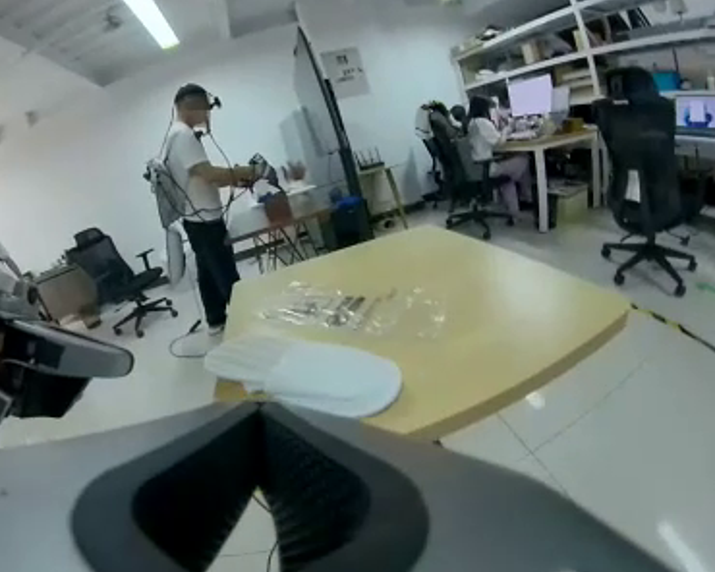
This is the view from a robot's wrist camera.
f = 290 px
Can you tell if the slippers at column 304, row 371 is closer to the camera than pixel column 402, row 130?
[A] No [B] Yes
[B]
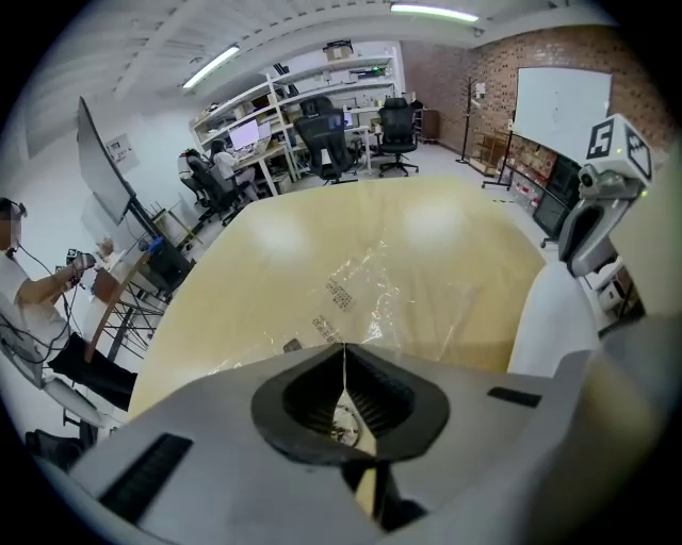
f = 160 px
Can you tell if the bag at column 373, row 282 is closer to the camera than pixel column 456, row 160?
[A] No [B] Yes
[B]
